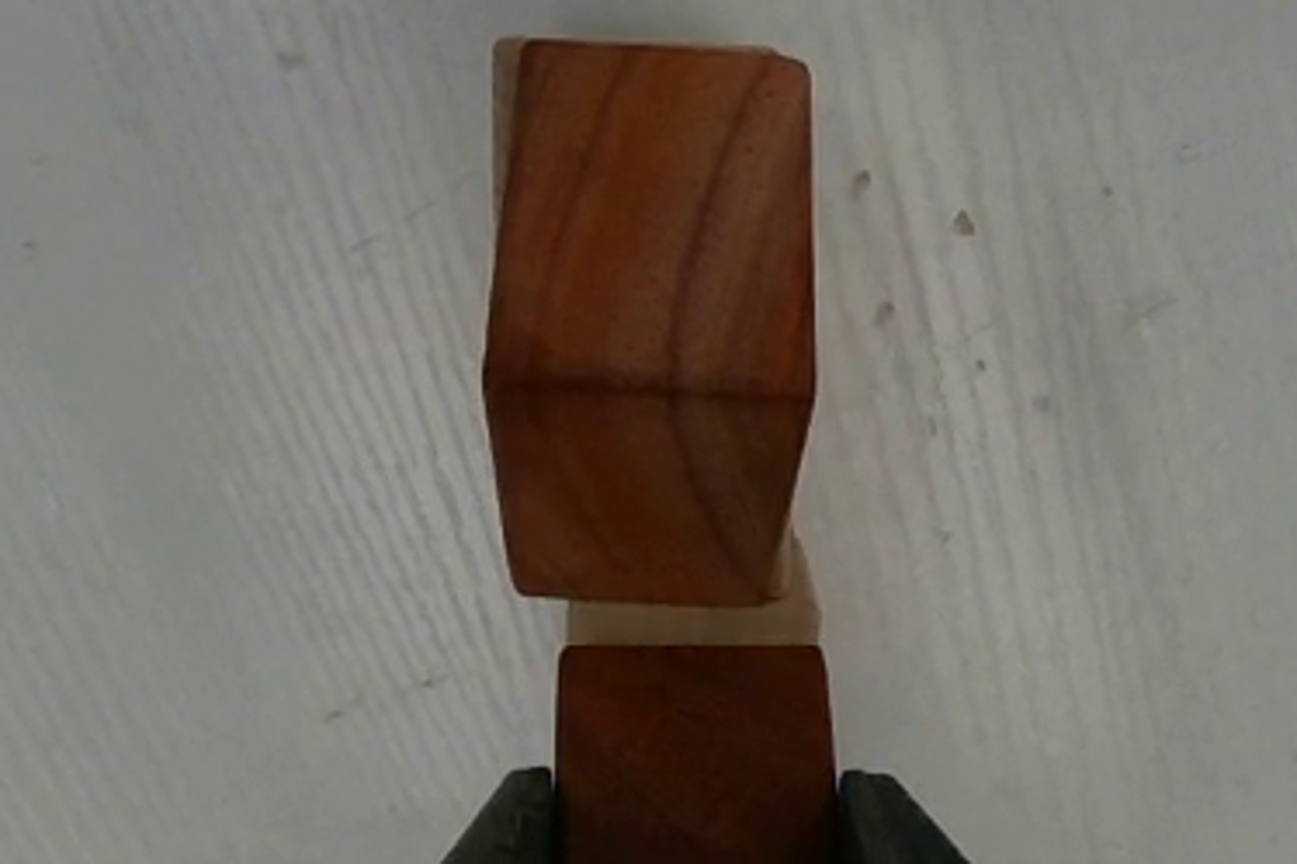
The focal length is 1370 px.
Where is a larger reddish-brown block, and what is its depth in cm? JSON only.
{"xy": [646, 376], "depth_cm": 13.2}
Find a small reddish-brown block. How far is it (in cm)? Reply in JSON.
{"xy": [691, 747], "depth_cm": 15.3}
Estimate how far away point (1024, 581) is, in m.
0.202
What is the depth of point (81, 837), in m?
0.211
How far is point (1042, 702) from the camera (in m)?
0.209
